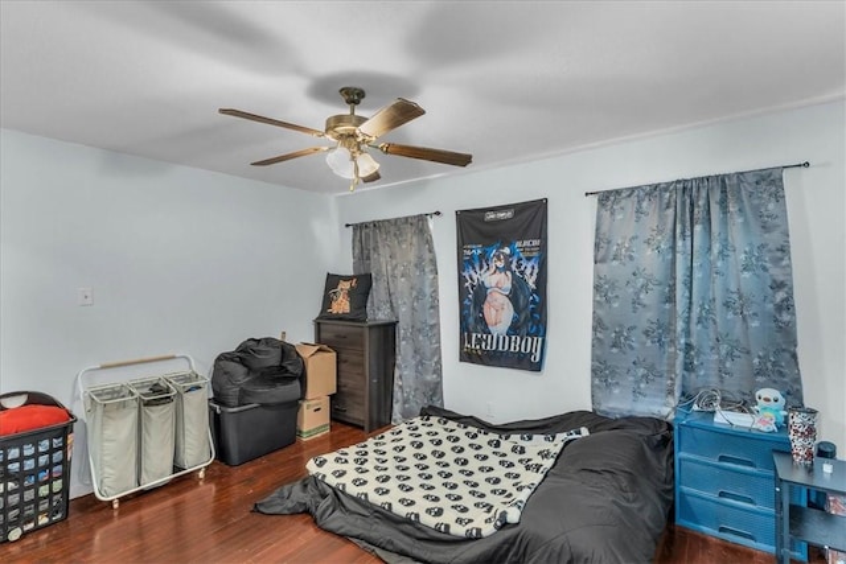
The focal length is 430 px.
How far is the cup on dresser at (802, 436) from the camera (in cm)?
202.5
